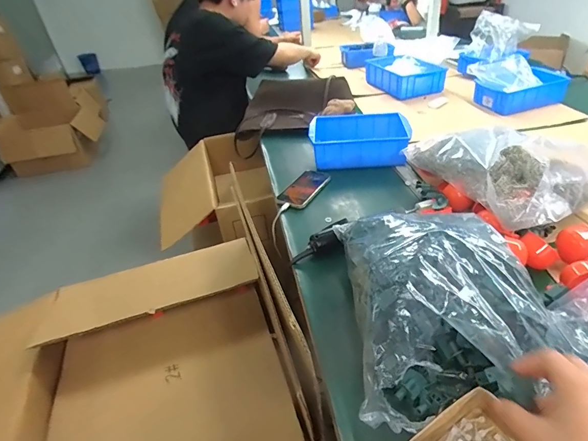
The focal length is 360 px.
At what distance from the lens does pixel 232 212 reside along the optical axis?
993 millimetres

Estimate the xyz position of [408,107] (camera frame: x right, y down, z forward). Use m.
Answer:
(0.398, -0.391, 1.223)

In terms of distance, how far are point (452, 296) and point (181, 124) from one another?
4.694ft

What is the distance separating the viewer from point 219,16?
125.7cm

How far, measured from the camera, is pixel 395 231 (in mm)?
533

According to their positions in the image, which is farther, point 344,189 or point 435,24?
point 435,24

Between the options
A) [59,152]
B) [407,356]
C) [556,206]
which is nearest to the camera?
[407,356]

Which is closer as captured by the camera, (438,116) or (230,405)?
(230,405)

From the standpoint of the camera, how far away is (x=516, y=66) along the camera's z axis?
1.18m

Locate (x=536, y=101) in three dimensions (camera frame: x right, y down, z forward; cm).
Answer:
(76.8, -37.7, 108.0)

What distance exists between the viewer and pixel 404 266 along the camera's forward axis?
46.6 cm

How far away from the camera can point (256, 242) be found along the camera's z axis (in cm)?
52.5

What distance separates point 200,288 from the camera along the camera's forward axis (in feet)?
2.17

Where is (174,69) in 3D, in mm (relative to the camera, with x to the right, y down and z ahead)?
(-449, -572, 1409)

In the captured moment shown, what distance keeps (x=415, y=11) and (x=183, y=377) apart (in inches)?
103.61

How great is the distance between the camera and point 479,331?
1.344 feet

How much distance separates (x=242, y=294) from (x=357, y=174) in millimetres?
388

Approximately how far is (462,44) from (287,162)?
3.895ft

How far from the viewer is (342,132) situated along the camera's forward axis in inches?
39.18

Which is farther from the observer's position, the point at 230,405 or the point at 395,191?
the point at 395,191

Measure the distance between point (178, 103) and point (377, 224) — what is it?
3.861 ft

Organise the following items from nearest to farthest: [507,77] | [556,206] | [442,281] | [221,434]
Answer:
[442,281]
[556,206]
[221,434]
[507,77]

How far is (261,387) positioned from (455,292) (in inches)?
15.40
